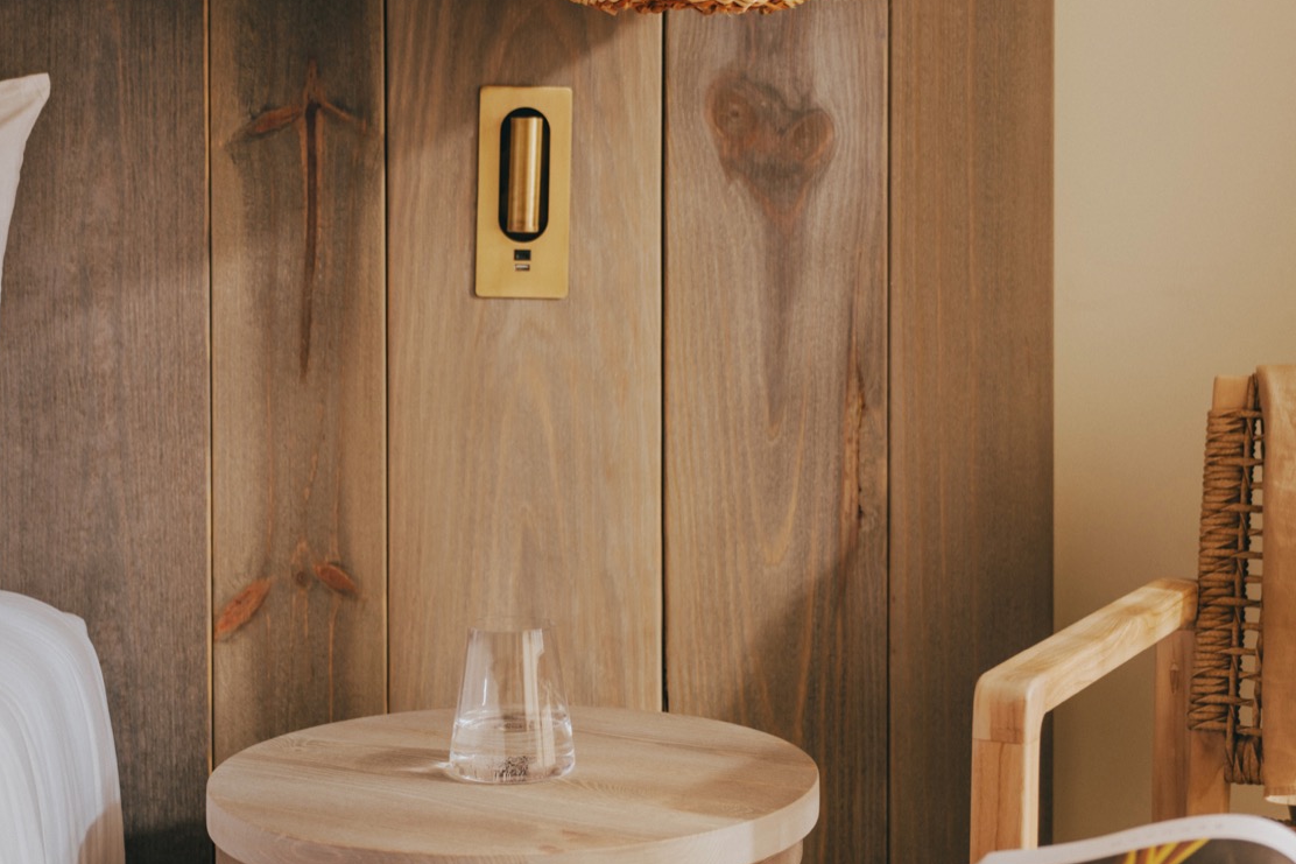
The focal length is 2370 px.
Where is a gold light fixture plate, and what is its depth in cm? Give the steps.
Pixel: (554, 202)
Opposite edges: (519, 297), (530, 88)
Size in pixels = sqrt((530 - 519)^2 + (297 - 88)^2) = 209 px
Real size ≈ 18.0 cm
Distance = focal length * real size / size in pixels = 2370 * 18.0 / 209 = 204.1 cm
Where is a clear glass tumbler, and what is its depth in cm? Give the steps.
Pixel: (511, 710)
Opposite edges: (511, 629), (511, 781)
Size in pixels = 781 - 629 = 152 px
Real size ≈ 11.1 cm
Distance = focal length * real size / size in pixels = 2370 * 11.1 / 152 = 173.1 cm
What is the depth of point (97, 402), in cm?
202.1
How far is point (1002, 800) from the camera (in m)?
1.573
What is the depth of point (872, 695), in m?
2.048
